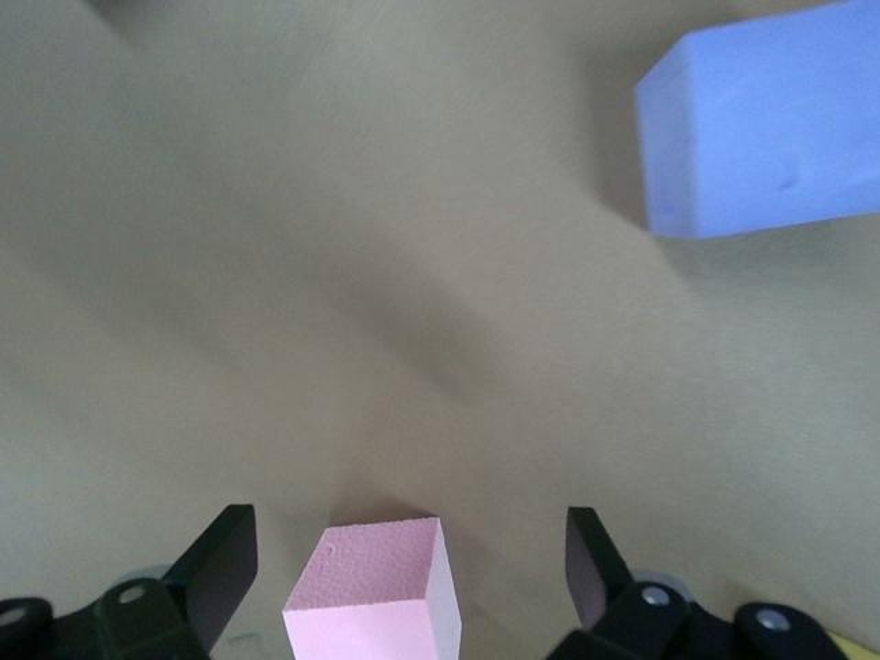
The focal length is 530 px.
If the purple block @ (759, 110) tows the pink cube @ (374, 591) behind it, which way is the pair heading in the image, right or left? Right.
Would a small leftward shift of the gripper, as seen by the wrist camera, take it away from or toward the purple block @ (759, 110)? Away from.
